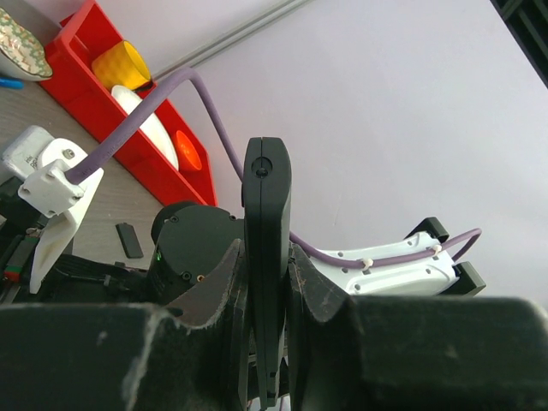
Operator: Distance of the remote control @ [266, 196] from the lens (inches)? No need to be exact.
Robot: 4 in
Operator: Report the depth value at the spot at pixel [262, 306]. In inches, please. No need to be exact.
Robot: 5 in
Operator: Now find how far the spot at pixel [250, 24] is from the spot at pixel [4, 122]. In inches, please. No need to be exact.
Robot: 27 in
Operator: Tell me how far into the scene the spot at pixel [4, 122] sits, measured from the camera. In inches, please. No need to be exact.
Robot: 16 in
Operator: i need the depth for the spot at pixel [305, 38]
In inches, please. No need to be exact.
Robot: 36 in
Operator: Depth to the spot at pixel [348, 227], please. In inches, please. No need to be exact.
Robot: 34 in
Operator: the depth at the spot at pixel [393, 144] (inches)? No need to be exact.
Robot: 34 in
Operator: How far is the spot at pixel [250, 24] from where the picture was taken (inches)? No need to be exact.
Robot: 36 in
